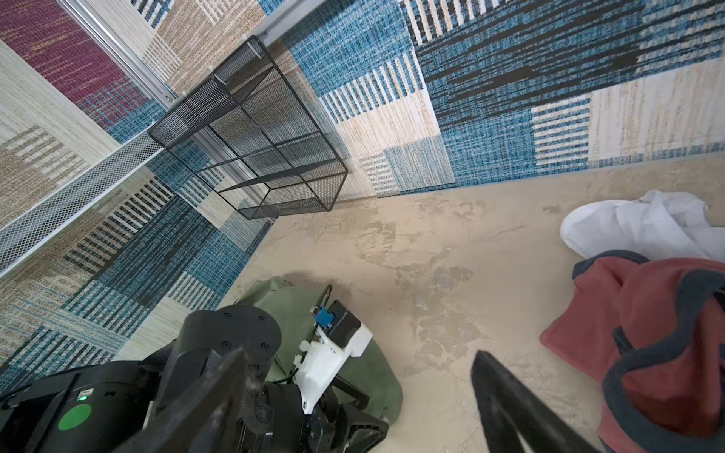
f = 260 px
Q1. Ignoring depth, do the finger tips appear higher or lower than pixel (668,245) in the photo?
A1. Lower.

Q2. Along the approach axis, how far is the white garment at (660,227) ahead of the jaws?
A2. Approx. 174 mm.

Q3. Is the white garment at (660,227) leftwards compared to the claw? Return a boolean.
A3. False

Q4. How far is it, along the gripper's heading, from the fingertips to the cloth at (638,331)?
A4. Approx. 66 mm.

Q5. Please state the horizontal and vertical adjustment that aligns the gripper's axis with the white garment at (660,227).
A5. 324 mm to the right, 37 mm down.

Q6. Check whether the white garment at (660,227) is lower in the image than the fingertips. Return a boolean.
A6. False.

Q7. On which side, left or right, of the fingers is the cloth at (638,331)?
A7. Right.

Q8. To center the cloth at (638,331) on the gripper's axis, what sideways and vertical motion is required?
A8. 201 mm to the right, 58 mm down.

